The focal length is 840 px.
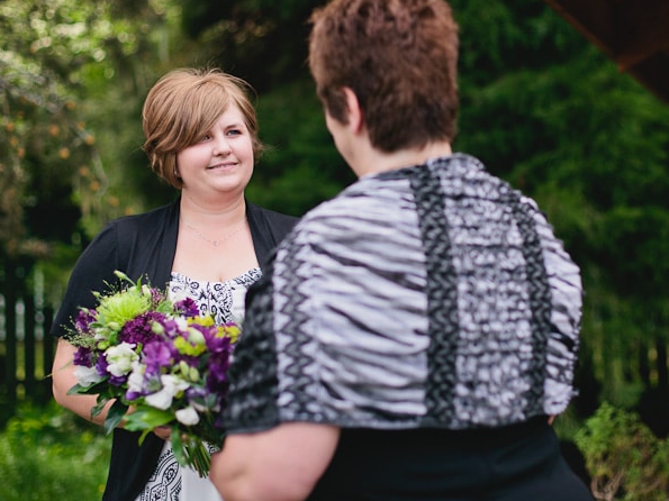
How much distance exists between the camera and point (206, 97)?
2.47 m

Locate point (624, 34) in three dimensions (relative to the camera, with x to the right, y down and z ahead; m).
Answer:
(1.41, -1.05, 4.00)

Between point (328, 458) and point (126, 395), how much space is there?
0.54m

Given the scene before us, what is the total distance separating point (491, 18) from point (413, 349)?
189 inches

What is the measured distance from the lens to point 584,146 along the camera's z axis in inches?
221

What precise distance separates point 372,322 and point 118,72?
5.41m

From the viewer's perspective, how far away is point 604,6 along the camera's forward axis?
3878mm

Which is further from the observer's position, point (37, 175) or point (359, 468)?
point (37, 175)

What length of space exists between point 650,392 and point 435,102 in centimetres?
631

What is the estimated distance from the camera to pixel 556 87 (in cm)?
569

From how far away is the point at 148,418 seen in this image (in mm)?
1716

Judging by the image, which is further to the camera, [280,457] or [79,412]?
[79,412]

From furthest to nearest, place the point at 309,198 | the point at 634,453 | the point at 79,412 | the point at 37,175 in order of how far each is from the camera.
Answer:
the point at 37,175 → the point at 309,198 → the point at 634,453 → the point at 79,412

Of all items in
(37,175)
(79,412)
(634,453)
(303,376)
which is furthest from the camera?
(37,175)

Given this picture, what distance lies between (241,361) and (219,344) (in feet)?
0.81

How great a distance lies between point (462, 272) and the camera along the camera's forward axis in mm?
1433

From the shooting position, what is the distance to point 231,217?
8.53ft

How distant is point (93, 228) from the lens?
7.16 meters

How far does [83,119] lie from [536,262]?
16.3ft

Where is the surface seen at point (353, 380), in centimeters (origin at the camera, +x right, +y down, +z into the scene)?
(3, 21, 138)

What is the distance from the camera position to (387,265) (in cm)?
140

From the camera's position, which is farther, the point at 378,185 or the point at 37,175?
the point at 37,175

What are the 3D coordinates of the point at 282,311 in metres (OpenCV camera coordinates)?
(-0.08, 0.10, 1.40)
